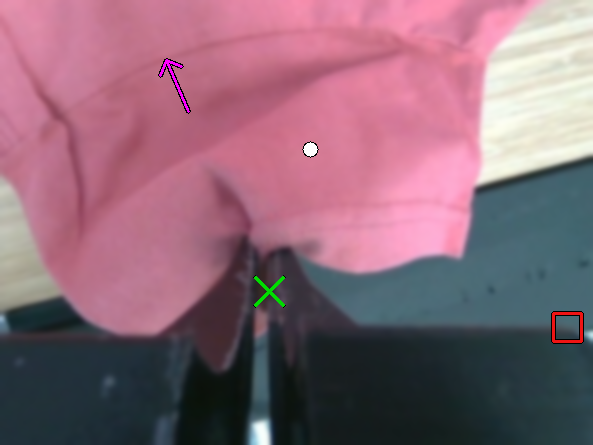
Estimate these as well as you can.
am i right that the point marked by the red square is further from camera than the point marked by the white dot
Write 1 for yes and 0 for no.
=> 1
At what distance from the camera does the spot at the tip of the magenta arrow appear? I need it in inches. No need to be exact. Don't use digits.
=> eight inches
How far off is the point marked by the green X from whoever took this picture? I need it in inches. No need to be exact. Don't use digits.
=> four inches
